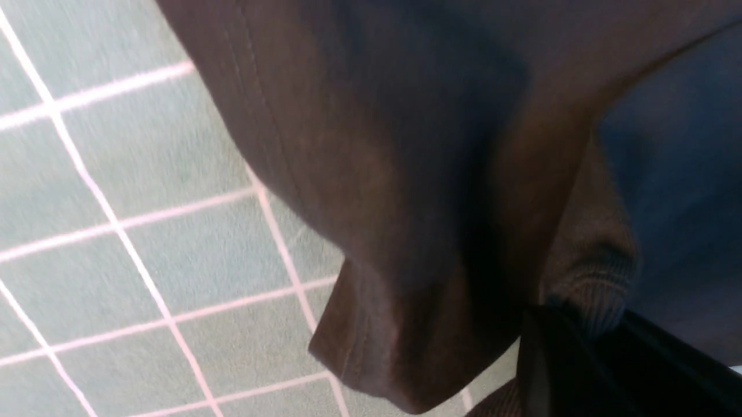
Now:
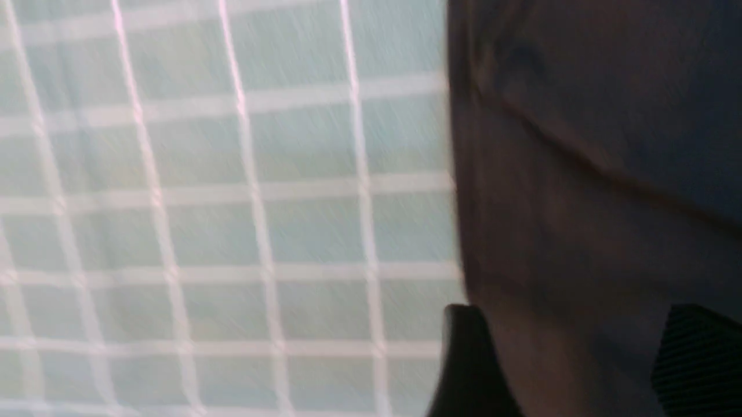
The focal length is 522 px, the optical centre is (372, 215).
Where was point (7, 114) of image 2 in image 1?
out of view
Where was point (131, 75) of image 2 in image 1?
out of view
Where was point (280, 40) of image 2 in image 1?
out of view
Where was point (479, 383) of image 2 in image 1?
on the gripper
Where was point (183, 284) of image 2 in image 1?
out of view
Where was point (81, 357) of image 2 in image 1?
out of view
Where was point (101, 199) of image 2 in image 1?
out of view
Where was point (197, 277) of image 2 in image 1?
out of view
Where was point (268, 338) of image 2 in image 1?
out of view
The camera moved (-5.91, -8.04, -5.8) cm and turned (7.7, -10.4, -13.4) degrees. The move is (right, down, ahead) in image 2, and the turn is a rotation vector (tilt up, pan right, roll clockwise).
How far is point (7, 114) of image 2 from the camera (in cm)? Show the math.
Match in image 1: out of view, so can't triangulate
Depth ≈ 23.5 cm
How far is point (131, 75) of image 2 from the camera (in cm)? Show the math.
Match in image 1: out of view, so can't triangulate
Depth ≈ 21.5 cm
